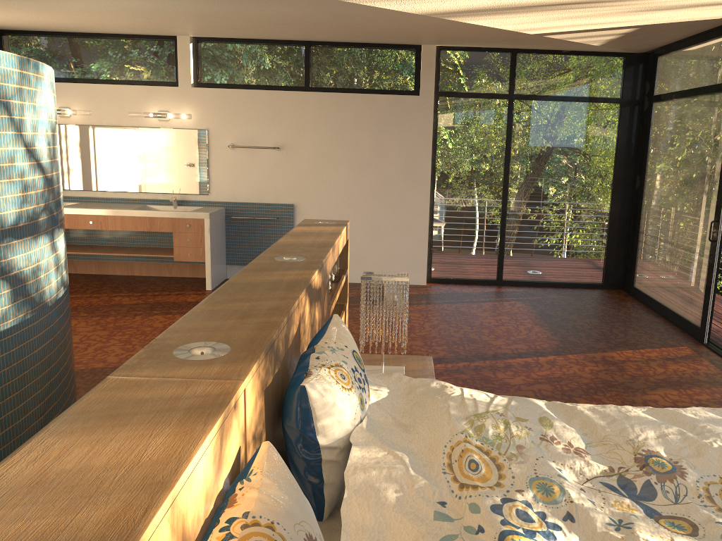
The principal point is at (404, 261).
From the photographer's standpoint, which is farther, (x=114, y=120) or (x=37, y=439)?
(x=114, y=120)

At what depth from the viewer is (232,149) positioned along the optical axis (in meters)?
6.44

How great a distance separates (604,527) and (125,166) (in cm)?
617

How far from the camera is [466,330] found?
5.14 metres

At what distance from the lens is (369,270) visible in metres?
6.68

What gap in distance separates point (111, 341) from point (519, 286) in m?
4.10

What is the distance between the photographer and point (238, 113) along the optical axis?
6369 millimetres

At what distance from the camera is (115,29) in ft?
18.1

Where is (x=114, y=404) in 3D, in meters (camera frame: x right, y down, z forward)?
(-0.59, 0.29, 1.26)

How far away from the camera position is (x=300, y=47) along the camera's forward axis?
6.33 metres

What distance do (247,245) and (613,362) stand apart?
3.91 metres

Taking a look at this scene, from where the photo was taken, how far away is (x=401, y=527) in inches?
58.7

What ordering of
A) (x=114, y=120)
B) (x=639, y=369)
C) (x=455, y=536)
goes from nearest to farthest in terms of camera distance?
(x=455, y=536)
(x=639, y=369)
(x=114, y=120)

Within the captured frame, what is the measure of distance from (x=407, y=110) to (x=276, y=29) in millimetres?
2076

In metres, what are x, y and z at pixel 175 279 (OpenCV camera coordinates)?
(-2.42, 0.19, 6.58)

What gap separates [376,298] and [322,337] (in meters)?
1.05

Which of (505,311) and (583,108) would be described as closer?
(505,311)

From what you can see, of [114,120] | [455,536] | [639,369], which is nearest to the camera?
[455,536]

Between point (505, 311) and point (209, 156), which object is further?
point (209, 156)

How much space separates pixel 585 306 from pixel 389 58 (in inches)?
125

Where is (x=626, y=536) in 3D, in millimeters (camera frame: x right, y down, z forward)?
(531, 661, 1494)

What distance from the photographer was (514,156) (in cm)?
657

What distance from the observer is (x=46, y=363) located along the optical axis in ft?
6.76
